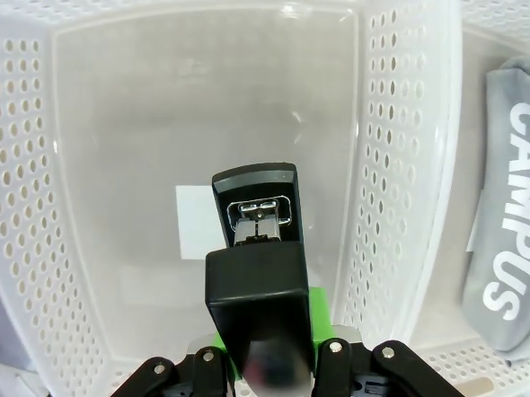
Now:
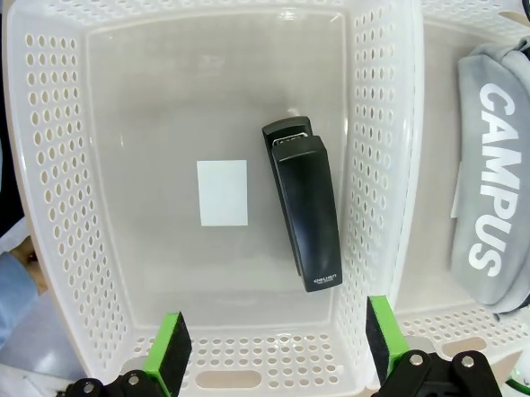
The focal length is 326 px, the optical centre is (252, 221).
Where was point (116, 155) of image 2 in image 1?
[85, 175]
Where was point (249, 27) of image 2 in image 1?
[241, 24]
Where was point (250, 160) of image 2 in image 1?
hidden
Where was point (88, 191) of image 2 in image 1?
[54, 217]
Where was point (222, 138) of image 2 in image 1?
[206, 159]
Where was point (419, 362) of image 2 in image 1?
on the gripper
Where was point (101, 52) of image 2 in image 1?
[68, 55]
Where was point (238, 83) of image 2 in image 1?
[227, 93]
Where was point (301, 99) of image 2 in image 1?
[302, 113]
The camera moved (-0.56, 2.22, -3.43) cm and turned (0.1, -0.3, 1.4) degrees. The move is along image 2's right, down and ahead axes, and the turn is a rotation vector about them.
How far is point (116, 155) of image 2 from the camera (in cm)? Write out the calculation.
Match in image 1: (85, 175)
Lens distortion: too large to triangulate
Depth by eye ~ 22.2 cm
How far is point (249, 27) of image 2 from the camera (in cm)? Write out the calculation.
Match in image 1: (241, 24)
Lens distortion: too large to triangulate
Depth by eye ~ 18.9 cm
